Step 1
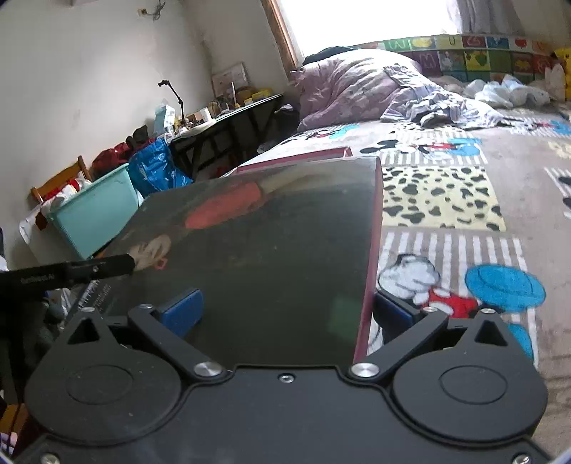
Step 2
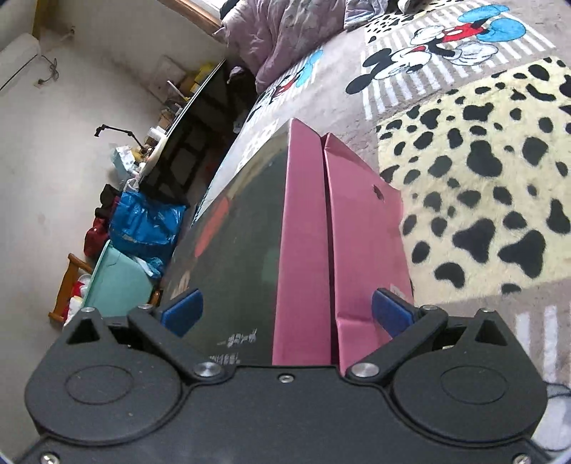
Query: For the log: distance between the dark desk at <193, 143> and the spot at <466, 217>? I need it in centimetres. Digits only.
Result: 204.0
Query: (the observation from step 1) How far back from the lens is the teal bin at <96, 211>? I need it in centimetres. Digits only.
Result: 101.7
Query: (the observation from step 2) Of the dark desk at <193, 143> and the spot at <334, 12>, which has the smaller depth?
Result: spot at <334, 12>
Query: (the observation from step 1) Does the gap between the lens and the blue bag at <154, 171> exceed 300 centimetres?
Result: no
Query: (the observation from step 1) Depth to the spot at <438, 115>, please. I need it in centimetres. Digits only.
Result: 82.3
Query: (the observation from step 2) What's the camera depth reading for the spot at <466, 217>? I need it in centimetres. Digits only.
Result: 19.4
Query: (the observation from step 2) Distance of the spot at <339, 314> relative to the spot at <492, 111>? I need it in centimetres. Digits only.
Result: 27.5
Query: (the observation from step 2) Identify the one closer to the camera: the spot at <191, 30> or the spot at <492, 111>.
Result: spot at <492, 111>
